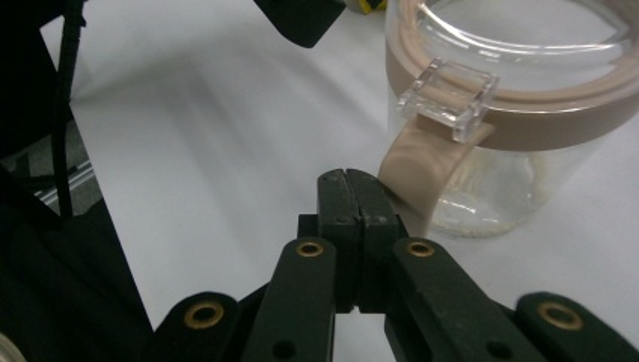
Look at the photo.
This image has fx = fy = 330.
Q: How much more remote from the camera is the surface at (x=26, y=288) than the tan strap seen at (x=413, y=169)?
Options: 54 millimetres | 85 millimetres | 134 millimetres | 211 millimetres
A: 134 millimetres
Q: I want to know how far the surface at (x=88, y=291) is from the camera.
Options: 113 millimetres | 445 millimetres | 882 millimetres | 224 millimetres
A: 224 millimetres
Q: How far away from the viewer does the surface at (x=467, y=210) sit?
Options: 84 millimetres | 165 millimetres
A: 165 millimetres
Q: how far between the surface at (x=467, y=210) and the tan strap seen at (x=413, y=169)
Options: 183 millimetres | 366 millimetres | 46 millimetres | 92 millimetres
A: 92 millimetres
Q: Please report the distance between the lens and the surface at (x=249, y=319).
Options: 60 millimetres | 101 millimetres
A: 60 millimetres
